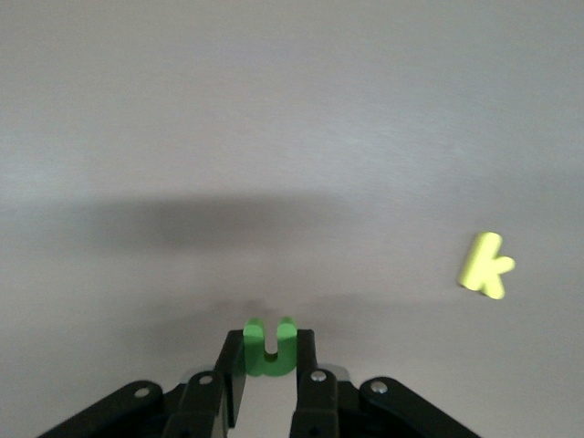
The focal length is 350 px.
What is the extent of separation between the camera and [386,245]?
19.7 cm

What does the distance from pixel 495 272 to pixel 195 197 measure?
6.65 inches

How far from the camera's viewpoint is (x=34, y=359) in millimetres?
200

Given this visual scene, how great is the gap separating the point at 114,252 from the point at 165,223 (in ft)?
0.109

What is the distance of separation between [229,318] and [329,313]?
57 millimetres

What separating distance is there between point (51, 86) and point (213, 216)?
11.1 cm

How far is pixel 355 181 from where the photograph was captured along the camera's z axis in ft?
0.636

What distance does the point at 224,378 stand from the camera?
12.1 centimetres

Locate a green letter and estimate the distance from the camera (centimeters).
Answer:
[270, 356], 15.4 centimeters

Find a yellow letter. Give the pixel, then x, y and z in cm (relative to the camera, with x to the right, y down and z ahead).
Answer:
[485,265], at (10.5, 2.4, 19.2)

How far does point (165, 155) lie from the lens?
0.191m

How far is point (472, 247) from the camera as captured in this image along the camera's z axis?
0.198 meters

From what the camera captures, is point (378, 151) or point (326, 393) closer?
point (326, 393)

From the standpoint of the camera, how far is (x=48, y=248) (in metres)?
0.195

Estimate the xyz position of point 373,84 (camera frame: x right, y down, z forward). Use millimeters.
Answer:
(43, -73, 189)

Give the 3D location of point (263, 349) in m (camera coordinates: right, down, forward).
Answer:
(-0.013, 0.055, 0.149)

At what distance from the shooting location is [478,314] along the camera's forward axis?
20.1cm
